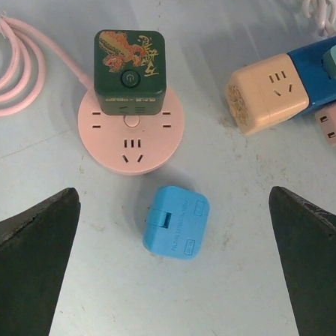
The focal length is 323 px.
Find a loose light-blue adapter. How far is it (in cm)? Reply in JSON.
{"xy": [175, 222], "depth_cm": 30.1}
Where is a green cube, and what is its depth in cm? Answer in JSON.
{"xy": [130, 69], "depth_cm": 25.1}
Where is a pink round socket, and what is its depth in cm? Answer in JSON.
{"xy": [115, 152], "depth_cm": 30.0}
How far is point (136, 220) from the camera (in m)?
0.321
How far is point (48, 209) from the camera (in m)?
0.113
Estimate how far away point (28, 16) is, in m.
0.338
